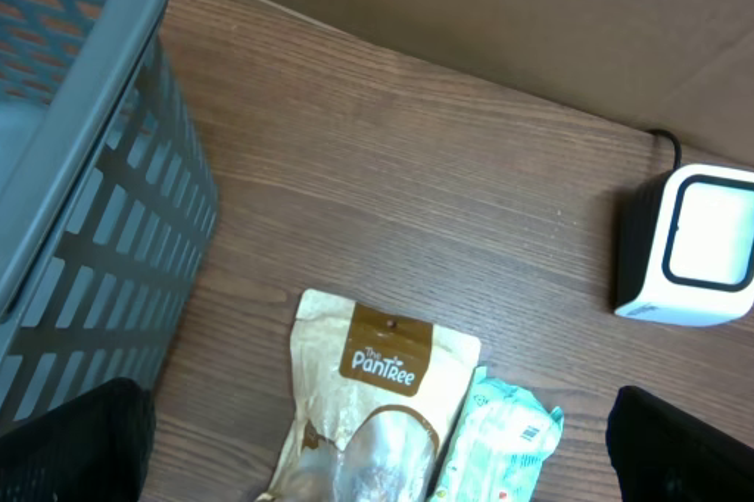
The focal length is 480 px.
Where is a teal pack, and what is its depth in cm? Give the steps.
Position in the image: (508, 433)
Opposite edges: (454, 432), (542, 464)
Apparent size = sqrt((542 - 454)^2 + (464 - 432)^2) = 94 px
Actual size ≈ 7.5 cm
Distance = focal length * actual size / apparent size = 480 * 7.5 / 94 = 38.3 cm
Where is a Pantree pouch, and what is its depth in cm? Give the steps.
Position in the image: (383, 364)
Opposite edges: (294, 396), (447, 435)
Apparent size = sqrt((447 - 294)^2 + (435 - 396)^2) = 158 px
Actual size ≈ 12.3 cm
Distance = focal length * actual size / apparent size = 480 * 12.3 / 158 = 37.4 cm
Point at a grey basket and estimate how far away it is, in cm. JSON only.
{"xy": [59, 186], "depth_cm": 14.8}
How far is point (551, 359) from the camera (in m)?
0.41
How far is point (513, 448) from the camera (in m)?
0.37
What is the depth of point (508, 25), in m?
0.40
